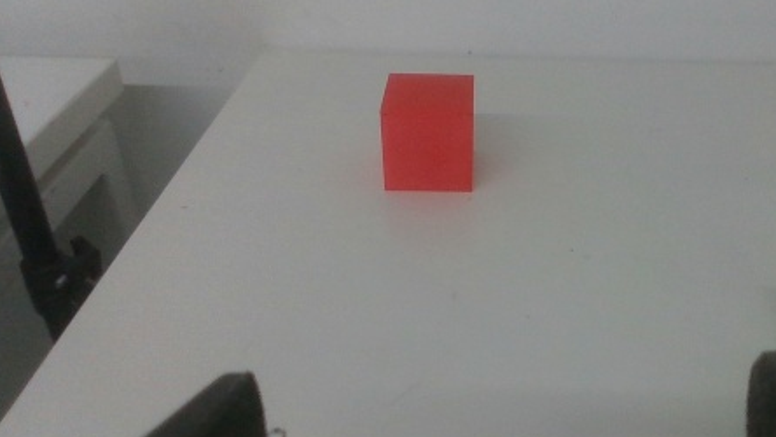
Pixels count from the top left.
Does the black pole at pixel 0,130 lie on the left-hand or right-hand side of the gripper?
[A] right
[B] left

B

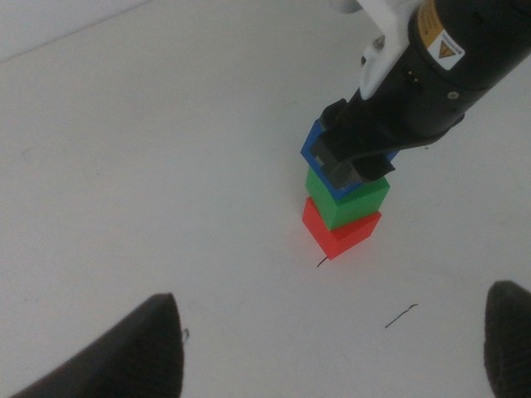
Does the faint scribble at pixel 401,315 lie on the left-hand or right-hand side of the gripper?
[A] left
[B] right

B

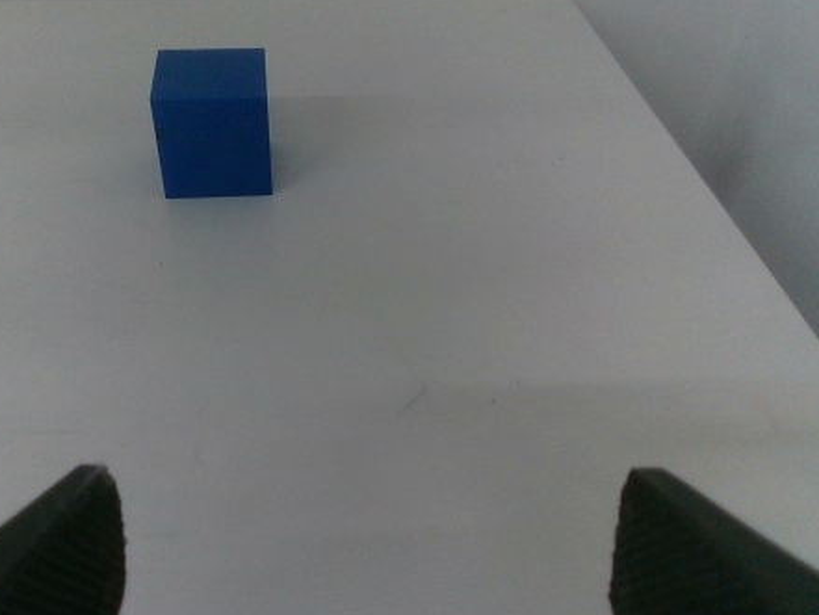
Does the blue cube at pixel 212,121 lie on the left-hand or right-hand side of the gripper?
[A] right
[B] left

B

